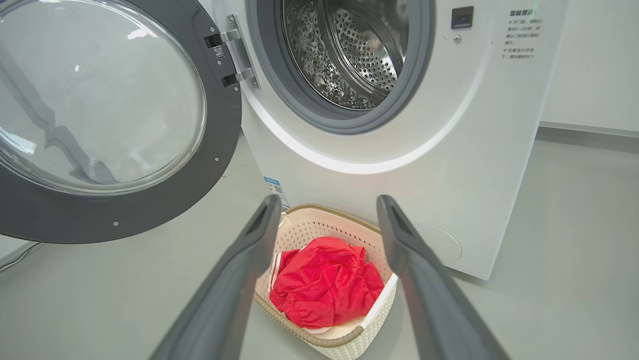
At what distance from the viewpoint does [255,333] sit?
0.53 metres

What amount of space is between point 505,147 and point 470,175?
62 mm

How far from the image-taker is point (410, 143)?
0.41 metres

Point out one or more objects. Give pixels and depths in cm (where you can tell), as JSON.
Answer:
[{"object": "clothes", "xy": [324, 290], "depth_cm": 48.2}, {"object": "door", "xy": [149, 200]}, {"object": "basket", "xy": [324, 344], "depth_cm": 35.5}, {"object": "steel drum", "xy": [350, 50]}]

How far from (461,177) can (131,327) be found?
80.9 cm

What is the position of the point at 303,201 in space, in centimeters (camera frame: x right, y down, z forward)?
(-3.6, 0.6, 67.5)

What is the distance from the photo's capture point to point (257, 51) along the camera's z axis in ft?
1.54

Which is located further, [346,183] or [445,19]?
[346,183]

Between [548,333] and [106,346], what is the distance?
0.94 meters

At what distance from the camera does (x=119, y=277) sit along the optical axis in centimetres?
76.0

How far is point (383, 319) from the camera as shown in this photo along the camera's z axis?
1.415ft

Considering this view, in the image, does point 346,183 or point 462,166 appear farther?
point 346,183

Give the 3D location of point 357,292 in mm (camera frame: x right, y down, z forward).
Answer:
(78, 181, 472)

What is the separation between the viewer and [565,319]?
1.352ft

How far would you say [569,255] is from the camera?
499 millimetres

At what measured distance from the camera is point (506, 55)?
0.843ft

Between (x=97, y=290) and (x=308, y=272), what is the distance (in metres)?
0.71

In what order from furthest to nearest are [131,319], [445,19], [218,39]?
[131,319] → [218,39] → [445,19]
